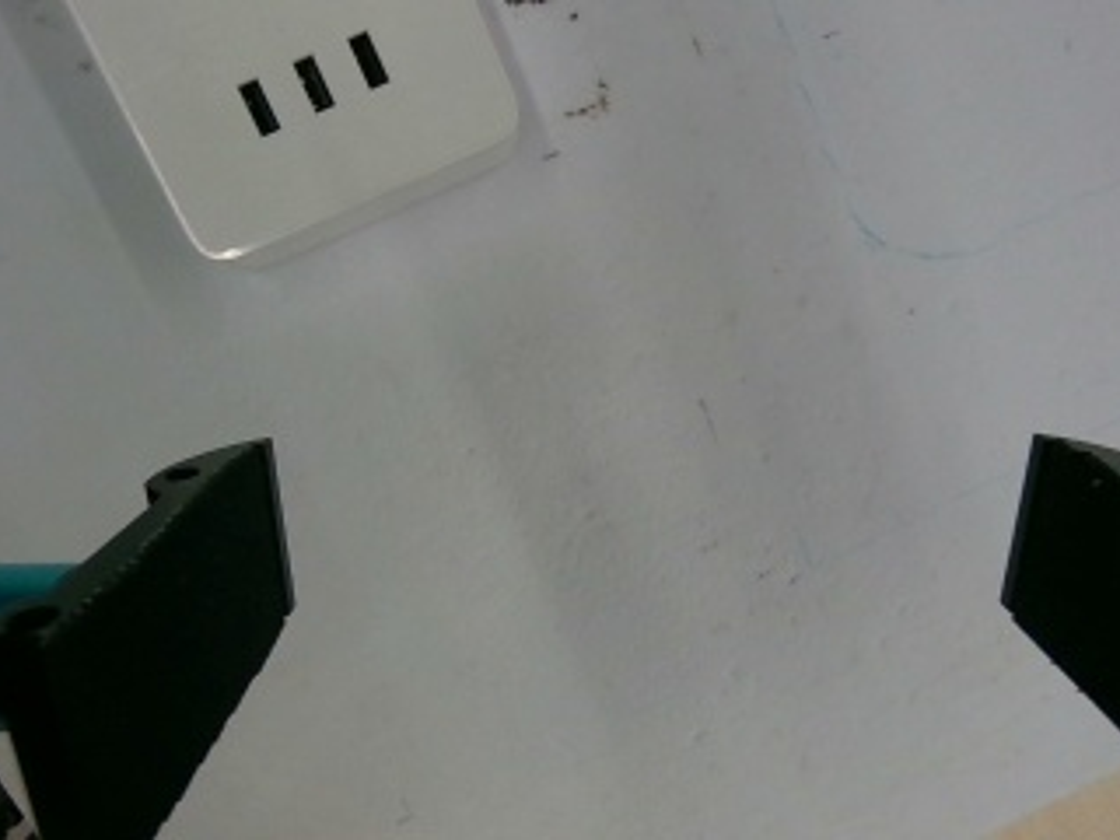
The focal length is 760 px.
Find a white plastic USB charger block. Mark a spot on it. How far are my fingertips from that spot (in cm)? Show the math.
Where the fingertips would meet: pixel (622, 463), depth ≈ 11.2 cm
White plastic USB charger block: pixel (313, 110), depth ≈ 17.8 cm
Ahead = object depth − fingertip depth = 17.8 − 11.2 = 6.6 cm
Right of the fingertips ≈ -6.7 cm
Down from the fingertips ≈ -7.9 cm
Straight-line distance = √(ahead² + right² + down²) = √(6.6² + (-6.7)² + (-7.9)²) = 12.3 cm
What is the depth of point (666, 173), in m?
0.217
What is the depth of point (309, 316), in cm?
21.3
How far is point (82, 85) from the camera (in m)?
0.198
